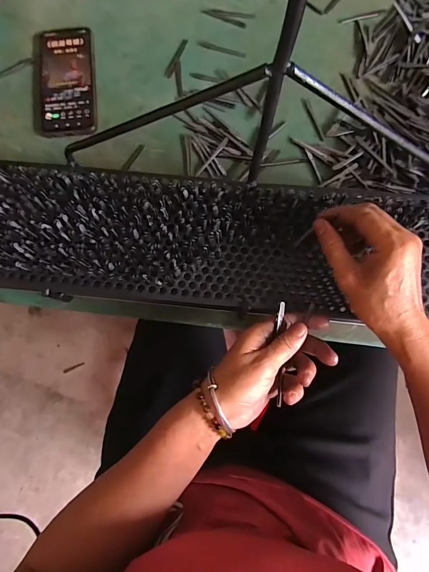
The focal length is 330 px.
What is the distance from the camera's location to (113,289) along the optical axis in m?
0.346

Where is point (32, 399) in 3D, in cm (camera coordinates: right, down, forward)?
(-54.7, 34.2, 98.1)

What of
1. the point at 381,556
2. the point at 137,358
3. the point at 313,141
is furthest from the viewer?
the point at 137,358

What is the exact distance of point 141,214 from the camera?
1.131ft

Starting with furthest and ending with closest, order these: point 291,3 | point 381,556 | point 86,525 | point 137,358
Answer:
point 137,358
point 381,556
point 86,525
point 291,3

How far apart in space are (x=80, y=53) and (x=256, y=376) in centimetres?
50.2

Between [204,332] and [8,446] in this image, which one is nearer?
[204,332]

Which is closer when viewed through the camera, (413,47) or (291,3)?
(291,3)

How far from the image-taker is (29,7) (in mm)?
481

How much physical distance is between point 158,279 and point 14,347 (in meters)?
0.892

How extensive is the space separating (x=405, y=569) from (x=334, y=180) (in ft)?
3.586

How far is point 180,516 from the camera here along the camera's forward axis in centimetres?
32.6

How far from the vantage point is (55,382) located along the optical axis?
100.1 centimetres

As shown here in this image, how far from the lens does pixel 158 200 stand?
0.346 m

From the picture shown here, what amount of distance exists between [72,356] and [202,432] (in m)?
0.863

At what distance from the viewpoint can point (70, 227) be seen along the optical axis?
1.127 feet

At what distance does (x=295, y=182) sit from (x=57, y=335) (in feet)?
2.900

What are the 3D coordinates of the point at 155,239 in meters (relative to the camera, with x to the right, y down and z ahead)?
(-0.064, -0.049, 0.349)

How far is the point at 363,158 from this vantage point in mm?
422

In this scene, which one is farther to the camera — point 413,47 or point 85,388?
point 85,388

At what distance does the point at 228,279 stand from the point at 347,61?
37.5cm

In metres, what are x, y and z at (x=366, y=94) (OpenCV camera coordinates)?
(0.210, -0.265, 0.450)

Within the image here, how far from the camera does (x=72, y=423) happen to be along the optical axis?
100.4 centimetres
